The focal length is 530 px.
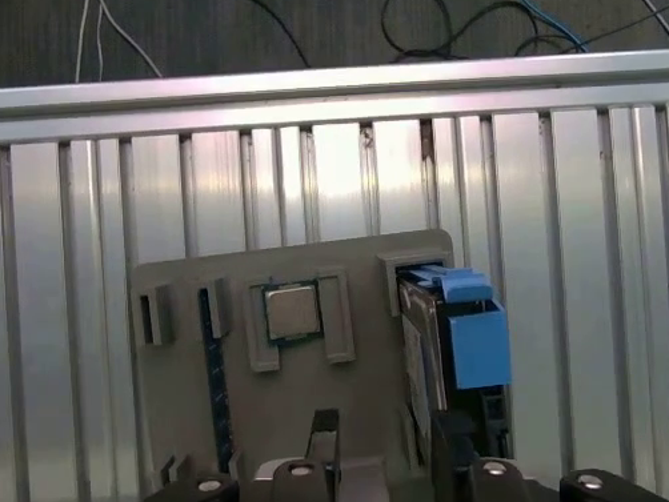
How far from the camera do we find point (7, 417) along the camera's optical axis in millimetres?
355

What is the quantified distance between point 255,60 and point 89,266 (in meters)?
0.94

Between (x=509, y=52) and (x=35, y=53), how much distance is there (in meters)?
1.08

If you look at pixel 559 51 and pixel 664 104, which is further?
pixel 559 51

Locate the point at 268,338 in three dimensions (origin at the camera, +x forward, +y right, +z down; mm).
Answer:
(333, -41, 54)

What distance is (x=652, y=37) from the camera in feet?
3.84

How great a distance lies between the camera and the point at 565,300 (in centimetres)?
34.8

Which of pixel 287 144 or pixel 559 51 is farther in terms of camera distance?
pixel 559 51

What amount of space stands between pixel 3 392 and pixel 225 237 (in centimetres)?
17.8

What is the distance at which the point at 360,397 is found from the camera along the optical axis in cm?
34.0

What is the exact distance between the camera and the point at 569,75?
1.126 feet

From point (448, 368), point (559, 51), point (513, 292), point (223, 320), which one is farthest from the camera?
point (559, 51)

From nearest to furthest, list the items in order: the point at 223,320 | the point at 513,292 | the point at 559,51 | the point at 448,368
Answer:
the point at 448,368
the point at 223,320
the point at 513,292
the point at 559,51

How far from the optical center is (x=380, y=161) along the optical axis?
0.35m

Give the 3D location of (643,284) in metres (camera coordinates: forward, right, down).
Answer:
(0.348, 0.208, 0.023)

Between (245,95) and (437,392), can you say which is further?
(245,95)

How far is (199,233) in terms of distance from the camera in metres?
0.35

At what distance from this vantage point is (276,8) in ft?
3.88

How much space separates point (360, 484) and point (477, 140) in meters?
0.23

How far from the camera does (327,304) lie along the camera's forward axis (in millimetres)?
334

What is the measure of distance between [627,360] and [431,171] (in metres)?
0.18

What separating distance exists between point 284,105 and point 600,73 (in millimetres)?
213

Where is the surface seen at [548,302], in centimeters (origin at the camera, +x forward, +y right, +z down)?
(34.8, 14.3, 3.5)
